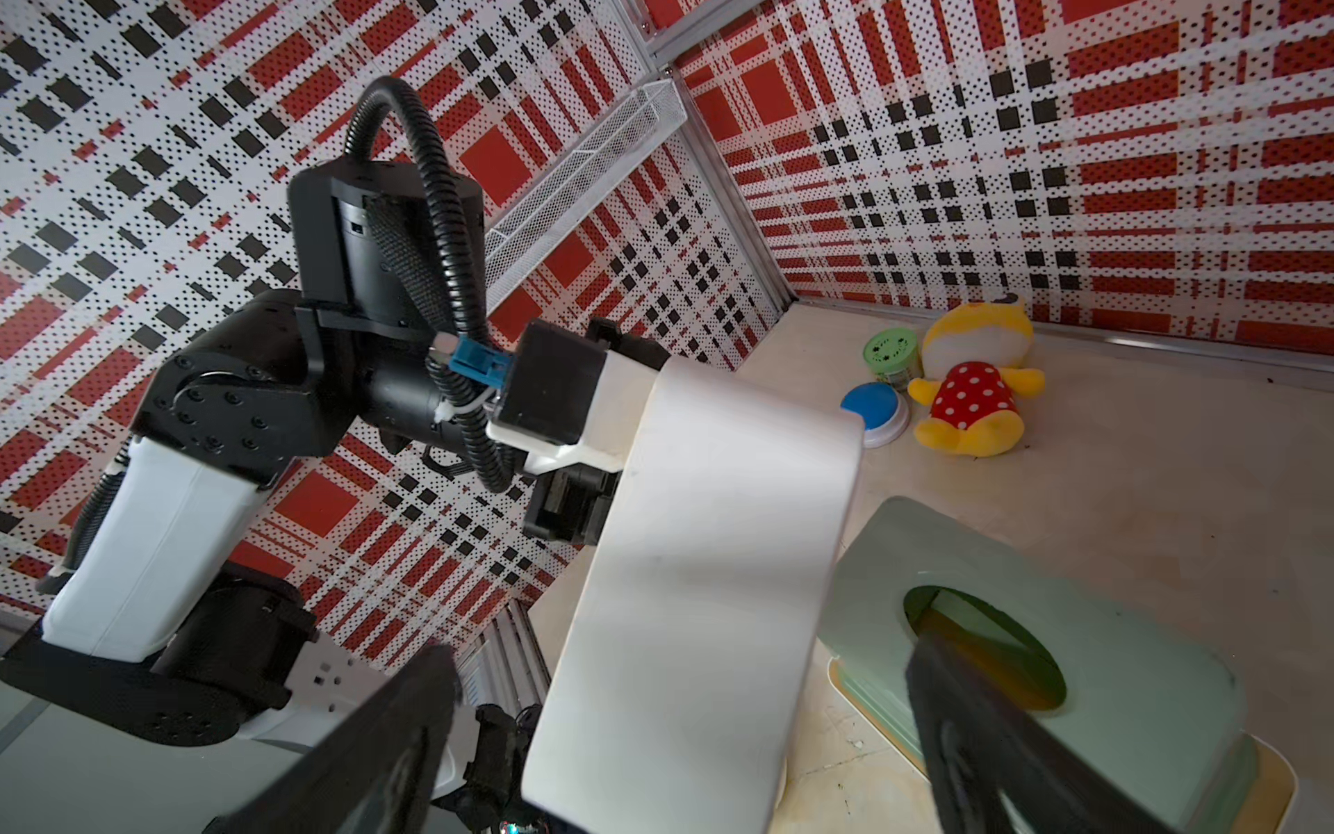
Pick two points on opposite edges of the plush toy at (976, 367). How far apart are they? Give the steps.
Physical span ≈ 16.9 cm
Endpoints: (976, 303), (976, 456)
Span in pixels = 456 - 303 = 153 px
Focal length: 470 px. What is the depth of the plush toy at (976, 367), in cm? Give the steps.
Distance = focal length × physical span / span in pixels = 470 × 16.9 / 153 = 51.9 cm
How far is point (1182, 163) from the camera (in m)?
0.40
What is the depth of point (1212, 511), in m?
0.38
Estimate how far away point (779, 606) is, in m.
0.12
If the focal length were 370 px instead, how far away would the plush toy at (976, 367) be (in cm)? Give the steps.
Distance = focal length × physical span / span in pixels = 370 × 16.9 / 153 = 40.9 cm
